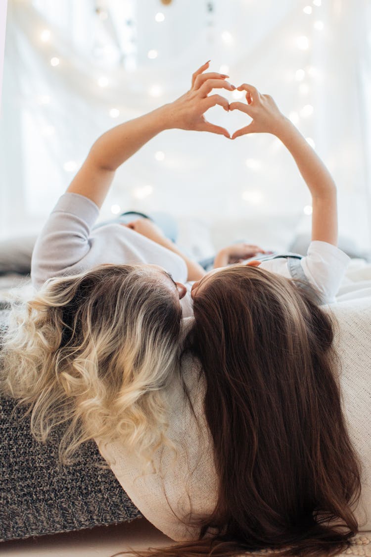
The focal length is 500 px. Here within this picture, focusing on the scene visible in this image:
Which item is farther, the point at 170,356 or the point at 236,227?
the point at 236,227

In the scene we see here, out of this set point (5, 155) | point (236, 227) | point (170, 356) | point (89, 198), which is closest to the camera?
point (170, 356)

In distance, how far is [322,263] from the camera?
0.99 m

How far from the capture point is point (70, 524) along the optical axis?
0.71 m

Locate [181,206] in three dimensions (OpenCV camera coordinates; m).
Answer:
(-0.02, -0.37, 2.59)

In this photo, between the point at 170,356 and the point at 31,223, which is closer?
the point at 170,356

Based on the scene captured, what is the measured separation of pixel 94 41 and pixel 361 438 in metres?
2.29

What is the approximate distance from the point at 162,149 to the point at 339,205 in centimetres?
93

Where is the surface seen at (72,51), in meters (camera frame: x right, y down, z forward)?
(-0.54, -1.08, 2.39)

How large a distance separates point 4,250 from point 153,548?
1135 millimetres

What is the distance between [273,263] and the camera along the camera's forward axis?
106 centimetres

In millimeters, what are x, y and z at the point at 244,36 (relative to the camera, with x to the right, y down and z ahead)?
(280, -1144, 2385)

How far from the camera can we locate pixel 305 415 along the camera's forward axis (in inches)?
27.3

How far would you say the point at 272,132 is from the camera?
100 cm

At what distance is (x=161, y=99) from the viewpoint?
2.45 m

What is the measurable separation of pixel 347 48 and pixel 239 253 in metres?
1.52

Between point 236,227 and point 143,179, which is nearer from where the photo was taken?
point 236,227

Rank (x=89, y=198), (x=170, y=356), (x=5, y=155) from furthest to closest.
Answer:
(x=5, y=155) → (x=89, y=198) → (x=170, y=356)

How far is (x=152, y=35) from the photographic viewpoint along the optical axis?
2406 mm

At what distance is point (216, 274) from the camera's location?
803 millimetres

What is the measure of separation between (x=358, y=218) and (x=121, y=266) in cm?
197

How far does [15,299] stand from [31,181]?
5.96ft

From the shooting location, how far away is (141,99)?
246cm
